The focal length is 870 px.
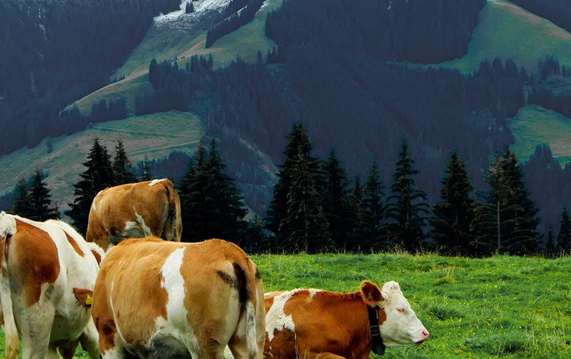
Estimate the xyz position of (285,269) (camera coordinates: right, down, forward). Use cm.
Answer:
(0, 266, 2591)

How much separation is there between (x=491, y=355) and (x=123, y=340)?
853cm

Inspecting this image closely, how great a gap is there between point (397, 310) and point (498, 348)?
7.06 feet

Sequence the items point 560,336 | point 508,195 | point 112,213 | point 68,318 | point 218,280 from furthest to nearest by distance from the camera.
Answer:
point 508,195
point 112,213
point 560,336
point 68,318
point 218,280

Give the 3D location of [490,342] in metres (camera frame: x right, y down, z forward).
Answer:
(4.00, 3.17, 16.77)

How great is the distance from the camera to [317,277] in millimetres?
24788

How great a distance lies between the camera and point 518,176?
75790 millimetres

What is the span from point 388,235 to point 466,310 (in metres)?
51.9

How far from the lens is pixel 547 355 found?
16137 millimetres

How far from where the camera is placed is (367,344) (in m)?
15.8

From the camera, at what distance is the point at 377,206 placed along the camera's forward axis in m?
75.9

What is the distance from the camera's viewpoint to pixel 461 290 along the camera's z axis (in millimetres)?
23444

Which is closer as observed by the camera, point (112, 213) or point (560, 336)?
point (560, 336)

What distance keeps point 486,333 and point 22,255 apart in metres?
10.6

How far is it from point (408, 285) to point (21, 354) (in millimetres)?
14877

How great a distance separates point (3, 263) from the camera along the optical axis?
34.9 ft

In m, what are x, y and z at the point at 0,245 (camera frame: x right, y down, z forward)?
(-3.43, 0.79, 10.66)

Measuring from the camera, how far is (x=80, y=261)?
11427mm

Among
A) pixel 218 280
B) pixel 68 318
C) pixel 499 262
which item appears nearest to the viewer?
pixel 218 280

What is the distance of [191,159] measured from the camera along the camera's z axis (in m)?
75.9

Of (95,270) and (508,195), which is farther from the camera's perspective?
(508,195)

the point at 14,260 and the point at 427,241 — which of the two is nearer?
the point at 14,260

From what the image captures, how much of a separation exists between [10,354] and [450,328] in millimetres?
10777
